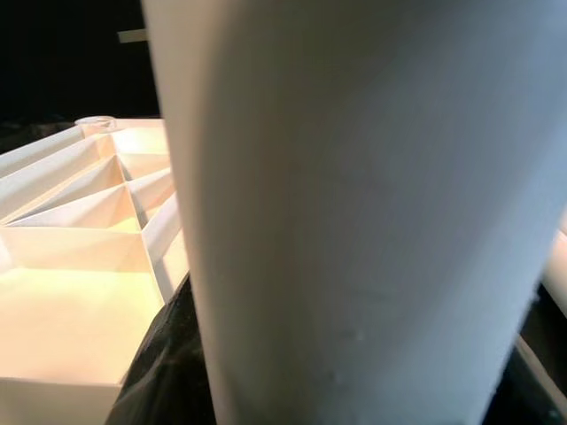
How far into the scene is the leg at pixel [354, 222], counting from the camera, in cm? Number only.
4.7
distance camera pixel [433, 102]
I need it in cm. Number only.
4.2
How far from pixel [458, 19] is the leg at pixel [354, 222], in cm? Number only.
2.6
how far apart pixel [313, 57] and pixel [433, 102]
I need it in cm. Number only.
1.5
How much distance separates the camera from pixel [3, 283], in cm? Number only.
27.6
